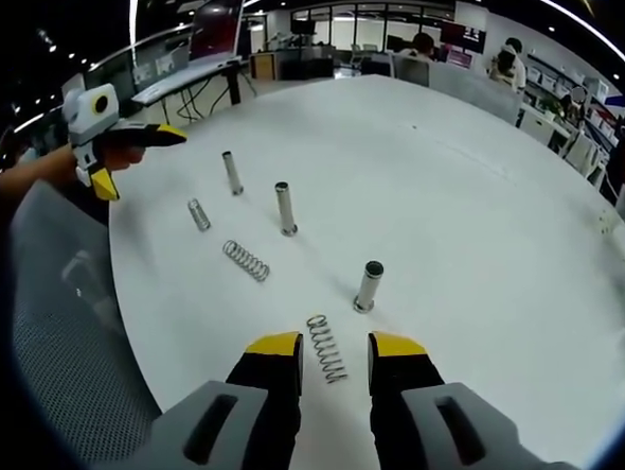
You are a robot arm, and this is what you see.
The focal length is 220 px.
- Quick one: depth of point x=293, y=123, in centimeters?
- about 42.3 cm
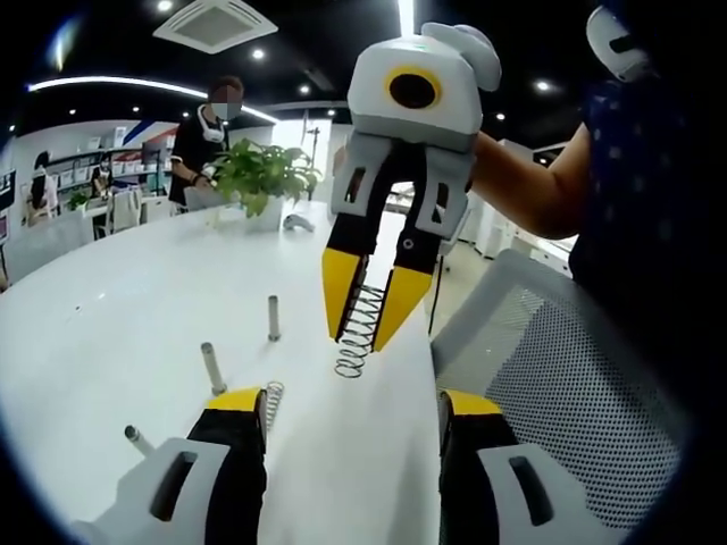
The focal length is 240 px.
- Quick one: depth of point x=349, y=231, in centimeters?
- about 13.0 cm
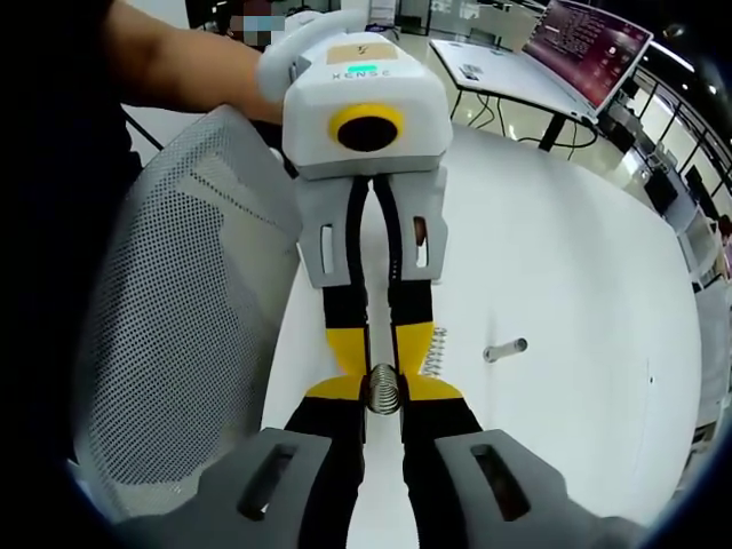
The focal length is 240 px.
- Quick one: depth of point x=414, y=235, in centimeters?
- about 12.4 cm
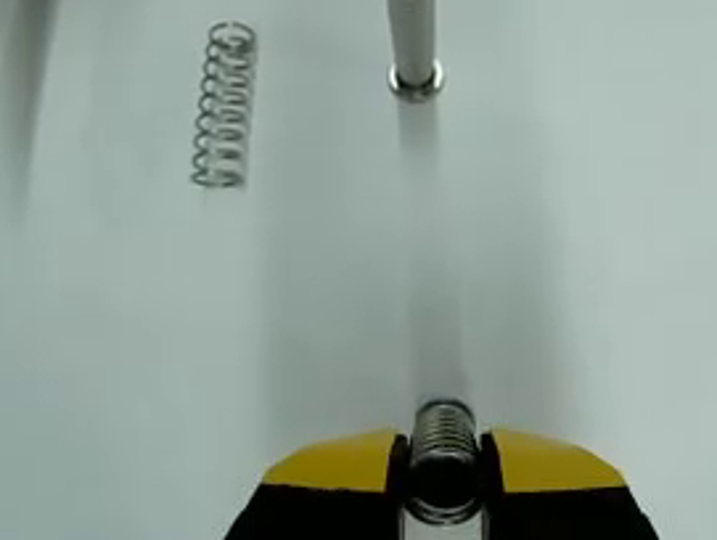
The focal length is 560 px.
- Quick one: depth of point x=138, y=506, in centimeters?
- about 16.1 cm
